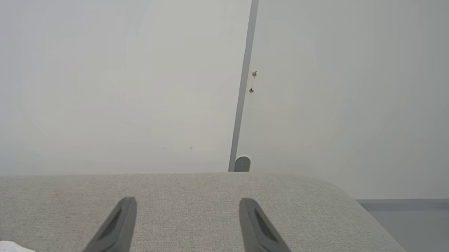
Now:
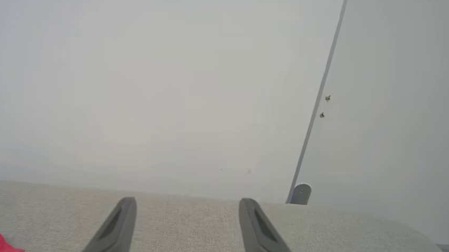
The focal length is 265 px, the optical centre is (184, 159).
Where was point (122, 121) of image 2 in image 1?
[59, 108]
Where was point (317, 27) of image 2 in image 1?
[235, 6]
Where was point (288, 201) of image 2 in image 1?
[231, 170]
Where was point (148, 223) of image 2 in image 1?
[86, 199]
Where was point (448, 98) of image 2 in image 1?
[357, 68]
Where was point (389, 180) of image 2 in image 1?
[316, 146]
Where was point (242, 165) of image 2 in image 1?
[183, 142]
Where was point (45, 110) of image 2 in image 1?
out of view
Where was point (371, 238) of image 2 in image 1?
[289, 191]
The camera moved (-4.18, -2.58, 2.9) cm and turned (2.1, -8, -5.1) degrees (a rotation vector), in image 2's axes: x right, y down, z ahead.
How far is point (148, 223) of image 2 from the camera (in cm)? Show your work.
Same point in image 1: (86, 199)
Lens distortion: small
With the camera's turn undone = (86, 199) rotated by (-2.1, 8, 5.1) degrees = (122, 200)
Parallax in x = 122 - 148 = -26 px
Pixels from centre = 122 - 184 = -62 px
Depth = (focal length × move right - pixels from centre × move ahead) / parallax = (265 × (-4.18) - (-62) × 2.9) / (-26) = (-1107.7 - (-179.8)) / (-26) = -927.9 / (-26) = 35.7 cm
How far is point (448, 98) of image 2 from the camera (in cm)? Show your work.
Same point in image 1: (357, 68)
Lens distortion: too large to triangulate
Depth ≈ 51.6 cm
